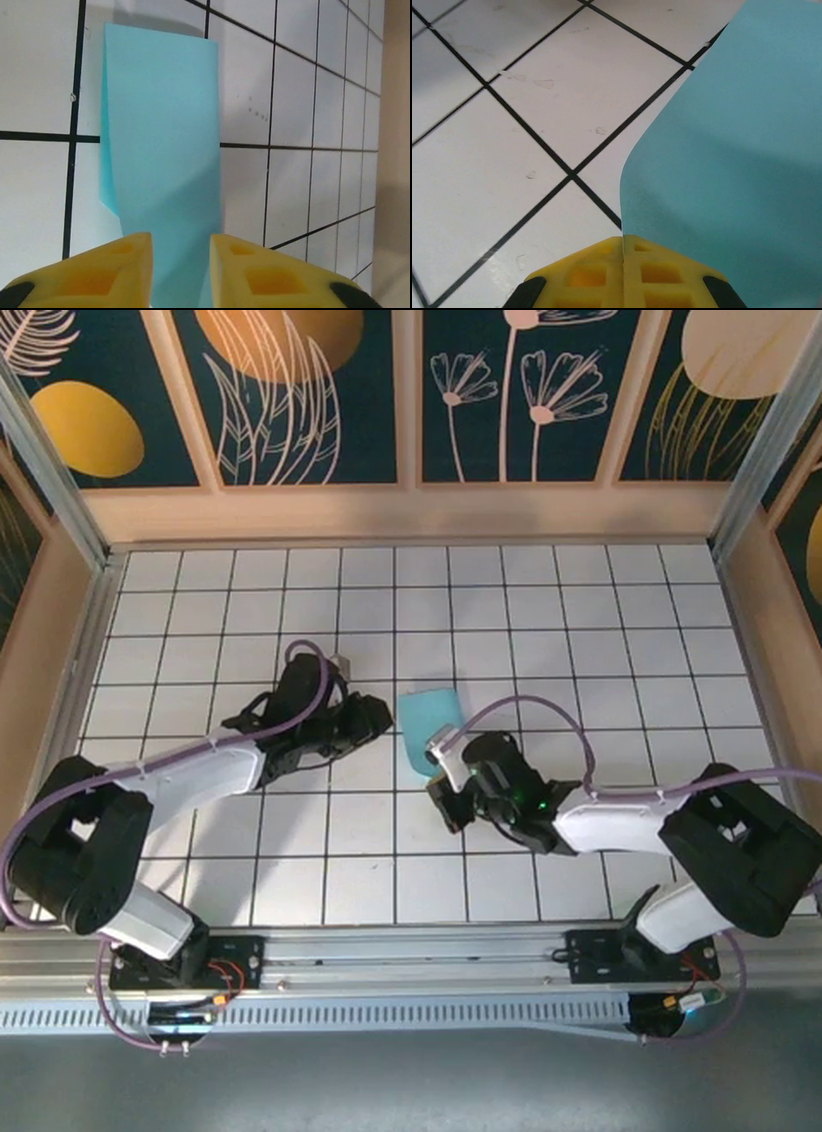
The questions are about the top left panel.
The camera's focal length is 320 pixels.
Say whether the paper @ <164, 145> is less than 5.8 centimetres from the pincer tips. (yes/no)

no

